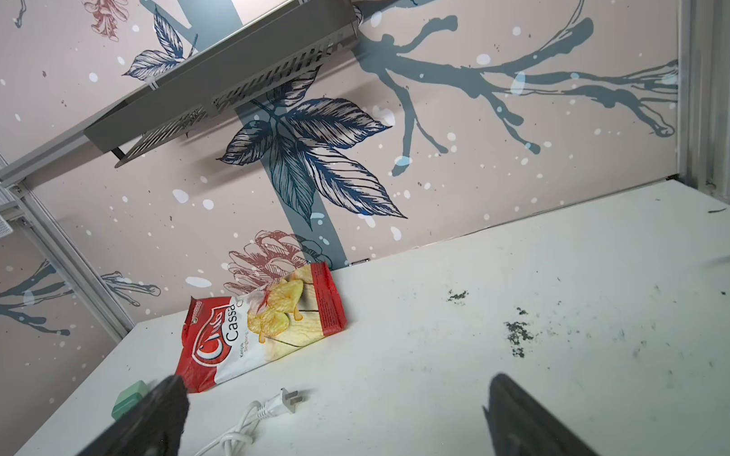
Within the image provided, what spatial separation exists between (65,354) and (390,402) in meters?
0.771

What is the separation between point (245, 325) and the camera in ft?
1.582

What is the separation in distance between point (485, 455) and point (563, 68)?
483 millimetres

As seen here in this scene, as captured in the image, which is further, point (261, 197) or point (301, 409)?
point (261, 197)

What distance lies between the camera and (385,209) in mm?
588

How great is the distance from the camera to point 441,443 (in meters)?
0.298

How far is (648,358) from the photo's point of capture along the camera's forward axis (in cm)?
30.2

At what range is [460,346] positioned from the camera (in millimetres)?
376

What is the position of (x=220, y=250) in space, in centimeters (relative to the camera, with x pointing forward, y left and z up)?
(65.6, 32.6, -4.7)

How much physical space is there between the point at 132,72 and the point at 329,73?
14.44 inches

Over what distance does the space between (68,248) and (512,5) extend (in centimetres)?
100.5

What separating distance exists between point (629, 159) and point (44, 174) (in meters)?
1.117

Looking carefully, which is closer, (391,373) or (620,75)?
(391,373)

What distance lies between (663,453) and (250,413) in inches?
15.74

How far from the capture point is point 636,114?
48.7cm

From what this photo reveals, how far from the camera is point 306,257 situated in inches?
25.44

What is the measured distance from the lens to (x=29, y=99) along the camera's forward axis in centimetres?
52.9

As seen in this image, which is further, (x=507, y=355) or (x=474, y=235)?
(x=474, y=235)

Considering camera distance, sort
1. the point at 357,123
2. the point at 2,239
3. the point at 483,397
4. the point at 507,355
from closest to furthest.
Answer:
the point at 483,397 → the point at 507,355 → the point at 357,123 → the point at 2,239

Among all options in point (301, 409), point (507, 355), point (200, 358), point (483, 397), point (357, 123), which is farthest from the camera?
point (357, 123)

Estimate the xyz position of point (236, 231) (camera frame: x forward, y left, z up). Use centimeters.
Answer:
(63.5, 28.0, -0.7)

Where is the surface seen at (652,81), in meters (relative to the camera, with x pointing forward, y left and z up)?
(0.467, -0.407, 0.197)

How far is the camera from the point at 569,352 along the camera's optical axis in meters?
0.330
